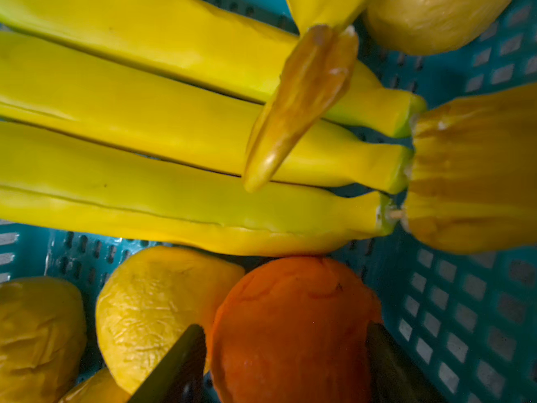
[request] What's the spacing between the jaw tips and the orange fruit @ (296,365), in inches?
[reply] 0.6
